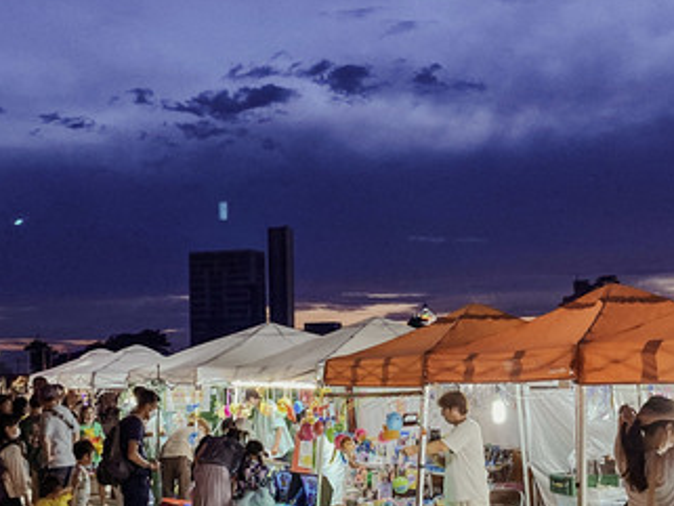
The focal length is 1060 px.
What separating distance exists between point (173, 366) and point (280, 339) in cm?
224

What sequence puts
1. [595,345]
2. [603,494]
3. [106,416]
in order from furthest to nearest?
[106,416] → [603,494] → [595,345]

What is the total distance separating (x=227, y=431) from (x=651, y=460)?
6899mm

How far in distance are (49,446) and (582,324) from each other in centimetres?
711

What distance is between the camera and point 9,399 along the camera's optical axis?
1929cm

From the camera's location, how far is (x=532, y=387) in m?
13.7

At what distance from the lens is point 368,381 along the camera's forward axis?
9.89m

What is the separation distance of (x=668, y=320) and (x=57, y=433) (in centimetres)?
805

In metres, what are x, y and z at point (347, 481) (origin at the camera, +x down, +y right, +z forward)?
(2.77, 0.13, 12.68)

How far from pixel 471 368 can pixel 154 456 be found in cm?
1207

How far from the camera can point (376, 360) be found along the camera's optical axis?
9.99 m

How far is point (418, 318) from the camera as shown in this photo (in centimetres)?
1663

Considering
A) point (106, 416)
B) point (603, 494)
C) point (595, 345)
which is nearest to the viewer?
point (595, 345)

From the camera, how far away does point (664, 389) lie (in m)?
10.5

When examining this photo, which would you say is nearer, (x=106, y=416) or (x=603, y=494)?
(x=603, y=494)

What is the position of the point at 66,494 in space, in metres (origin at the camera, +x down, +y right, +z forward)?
(2.61, -2.91, 11.42)

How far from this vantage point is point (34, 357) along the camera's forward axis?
2730 inches

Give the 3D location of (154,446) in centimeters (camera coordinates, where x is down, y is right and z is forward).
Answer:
(362, -340, 1980)

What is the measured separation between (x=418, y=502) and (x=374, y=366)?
1566 mm

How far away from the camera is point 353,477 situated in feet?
41.2

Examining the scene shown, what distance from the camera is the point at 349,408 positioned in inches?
538

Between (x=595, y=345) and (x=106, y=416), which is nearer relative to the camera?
(x=595, y=345)
